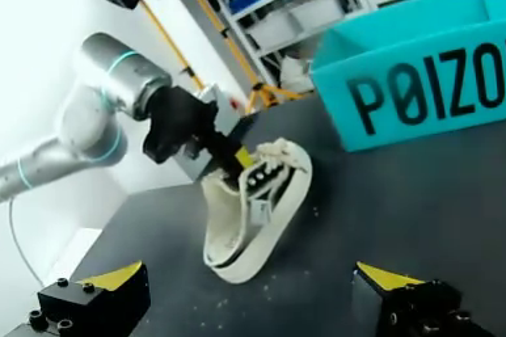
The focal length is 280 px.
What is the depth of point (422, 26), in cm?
46.3
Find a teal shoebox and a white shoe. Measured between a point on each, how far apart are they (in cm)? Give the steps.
Teal shoebox: pixel (458, 58), depth ≈ 26.7 cm
White shoe: pixel (248, 218), depth ≈ 36.2 cm
Gap across the image ≈ 34.7 cm
Depth gap = 36.2 − 26.7 = 9.5 cm
Total distance = √(gap across the image² + depth gap²) = √(34.7² + 9.5²) = 36.0 cm
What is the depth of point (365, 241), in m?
0.304
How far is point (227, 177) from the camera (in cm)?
40.9
